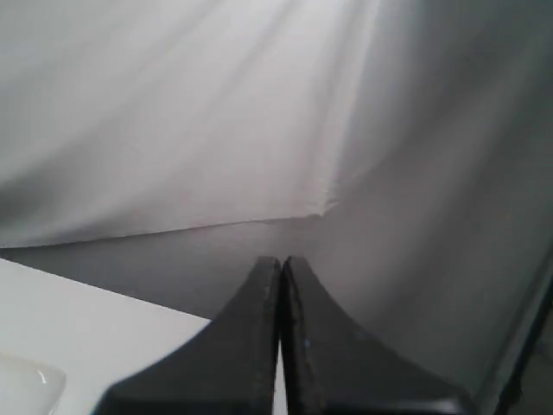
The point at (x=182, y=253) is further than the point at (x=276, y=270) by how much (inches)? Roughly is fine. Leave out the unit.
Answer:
36
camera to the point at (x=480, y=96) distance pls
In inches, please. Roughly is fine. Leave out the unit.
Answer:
35
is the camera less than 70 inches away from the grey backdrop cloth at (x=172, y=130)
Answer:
yes
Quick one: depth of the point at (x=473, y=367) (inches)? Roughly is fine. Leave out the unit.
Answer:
39
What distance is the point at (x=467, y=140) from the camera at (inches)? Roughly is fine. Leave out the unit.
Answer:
36
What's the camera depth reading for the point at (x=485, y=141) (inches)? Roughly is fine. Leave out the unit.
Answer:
35
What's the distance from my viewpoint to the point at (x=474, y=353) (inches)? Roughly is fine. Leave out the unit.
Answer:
39
